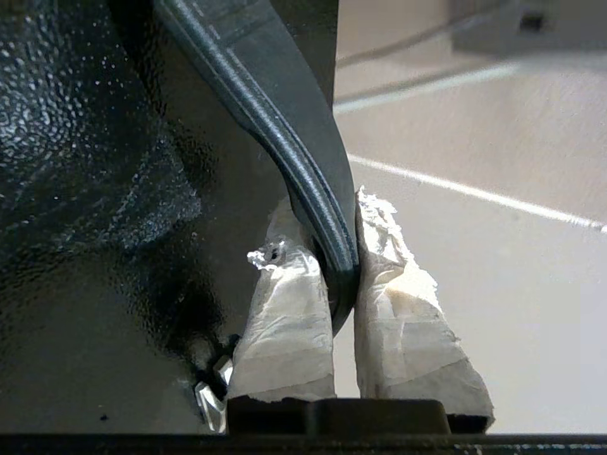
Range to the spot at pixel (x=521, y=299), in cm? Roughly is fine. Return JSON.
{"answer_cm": 42}
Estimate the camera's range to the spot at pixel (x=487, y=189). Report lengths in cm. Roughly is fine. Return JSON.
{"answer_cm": 43}
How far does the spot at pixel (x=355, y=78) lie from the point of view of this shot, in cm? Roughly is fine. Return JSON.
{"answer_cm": 33}
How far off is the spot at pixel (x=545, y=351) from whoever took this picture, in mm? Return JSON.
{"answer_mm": 397}
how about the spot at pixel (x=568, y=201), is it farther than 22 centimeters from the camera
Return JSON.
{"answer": true}
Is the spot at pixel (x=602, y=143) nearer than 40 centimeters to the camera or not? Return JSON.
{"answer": true}
